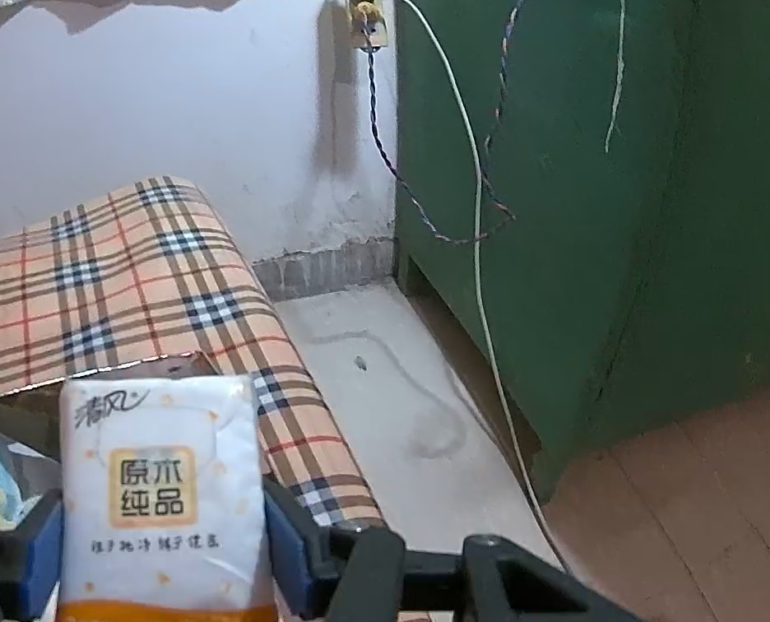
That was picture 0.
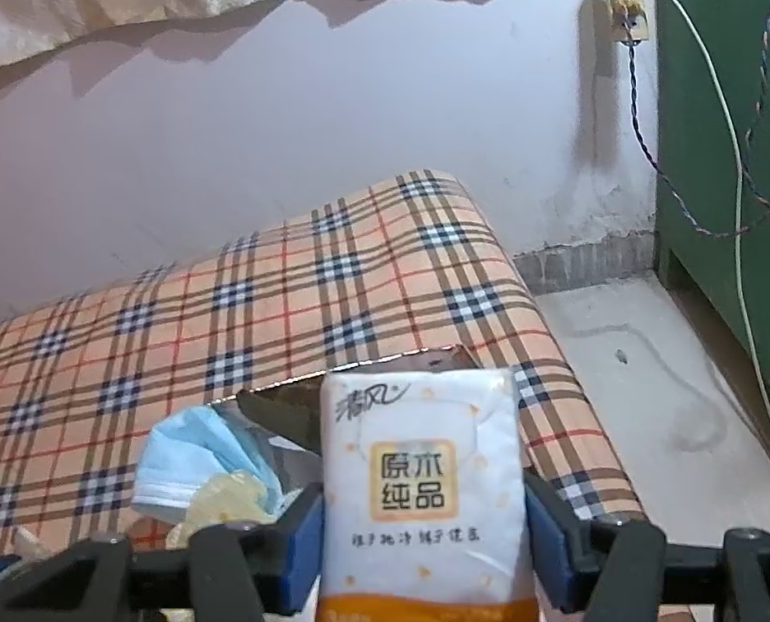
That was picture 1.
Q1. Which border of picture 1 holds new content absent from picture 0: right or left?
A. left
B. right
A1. A. left

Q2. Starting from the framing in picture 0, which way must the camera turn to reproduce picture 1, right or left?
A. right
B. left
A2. B. left

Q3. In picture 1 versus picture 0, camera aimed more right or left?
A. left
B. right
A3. A. left

